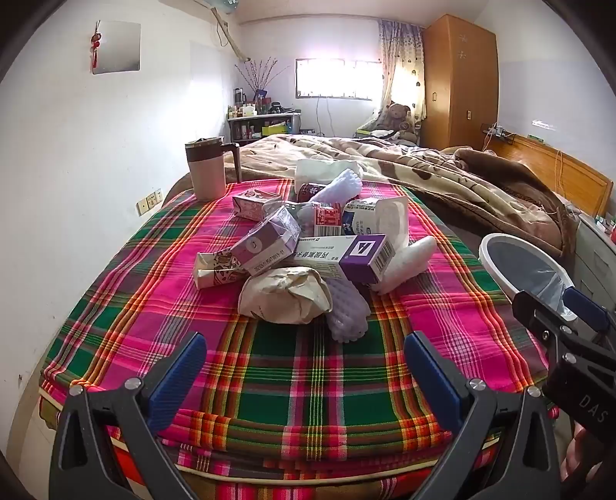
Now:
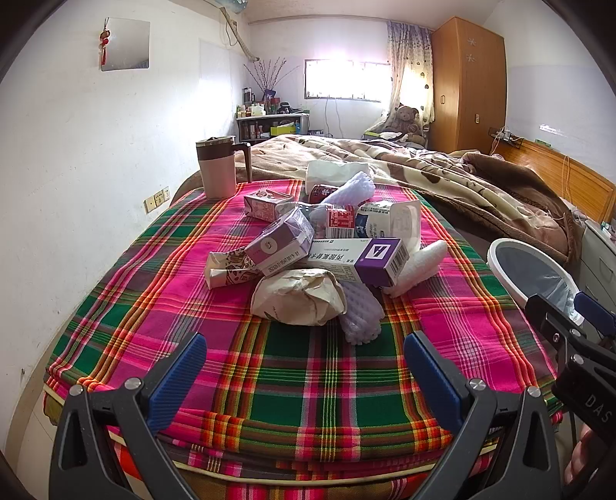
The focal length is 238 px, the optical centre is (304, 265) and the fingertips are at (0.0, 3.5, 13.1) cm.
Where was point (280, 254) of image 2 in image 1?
[266, 253]
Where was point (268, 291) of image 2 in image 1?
[253, 290]
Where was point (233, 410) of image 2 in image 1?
[220, 409]
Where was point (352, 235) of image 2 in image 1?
[340, 232]
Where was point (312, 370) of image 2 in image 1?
[299, 369]
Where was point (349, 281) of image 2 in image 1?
[335, 279]
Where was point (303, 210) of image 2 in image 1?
[290, 209]
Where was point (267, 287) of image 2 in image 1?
[253, 287]
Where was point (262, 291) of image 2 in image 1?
[248, 290]
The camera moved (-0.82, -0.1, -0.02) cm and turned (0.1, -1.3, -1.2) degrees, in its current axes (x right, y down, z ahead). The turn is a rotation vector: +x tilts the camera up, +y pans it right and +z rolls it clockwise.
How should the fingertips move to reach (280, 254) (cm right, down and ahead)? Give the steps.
Match in image 1: (266, 253)
Lens distortion: small
Without the rotation = (266, 253) rotated by (-0.1, 1.3, 1.2) degrees = (272, 253)
Disparity in x = 272 - 280 = -8 px, too small to triangulate
Depth by eye ~ 21.4 cm
Right of the camera = (x - centre x) * depth / focal length = (280 - 304) * 21.4 / 238 = -2.2 cm
Down from the camera = (y - centre y) * depth / focal length = (254 - 265) * 21.4 / 238 = -1.0 cm
Offset = (right, down, depth) - fingertips = (-2.2, -1.0, 21.4) - (0.0, 3.5, 13.1) = (-2.2, -4.5, 8.3) cm
Would the fingertips close on that exact spot? no
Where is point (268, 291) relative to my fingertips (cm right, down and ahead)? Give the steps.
Match in image 1: (253, 290)
Lens distortion: small
Without the rotation = (253, 290) rotated by (-0.1, 1.3, 1.2) degrees = (258, 289)
Disparity in x = 258 - 268 = -10 px
Pixels from centre = 258 - 304 = -46 px
Depth = (focal length * move right - pixels from centre * move ahead) / disparity = (238 * (-0.82) - (-46) * (-0.02)) / (-10) = (-195.16 - 0.92) / (-10) = -196.08 / (-10) = 19.6 cm
Right of the camera = (x - centre x) * depth / focal length = (268 - 304) * 19.6 / 238 = -3.0 cm
Down from the camera = (y - centre y) * depth / focal length = (291 - 265) * 19.6 / 238 = 2.1 cm
Offset = (right, down, depth) - fingertips = (-3.0, 2.1, 19.6) - (0.0, 3.5, 13.1) = (-3.0, -1.4, 6.5) cm
Would the fingertips close on that exact spot? no
